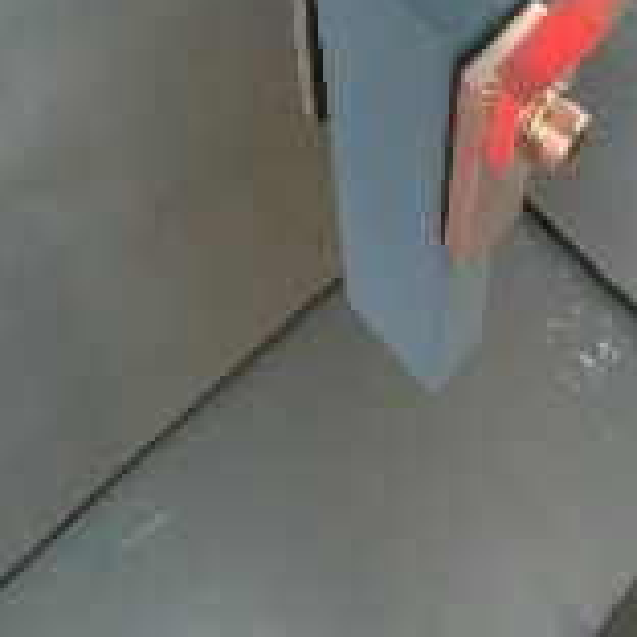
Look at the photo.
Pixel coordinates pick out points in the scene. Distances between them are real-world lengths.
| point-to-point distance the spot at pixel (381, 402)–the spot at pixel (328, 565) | 76 mm. |
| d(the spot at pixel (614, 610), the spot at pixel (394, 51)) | 253 mm. |
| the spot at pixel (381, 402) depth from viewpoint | 367 mm. |
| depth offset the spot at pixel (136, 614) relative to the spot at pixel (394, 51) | 207 mm. |
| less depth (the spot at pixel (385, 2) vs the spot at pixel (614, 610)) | The spot at pixel (385, 2). |
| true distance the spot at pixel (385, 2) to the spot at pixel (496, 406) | 278 mm. |
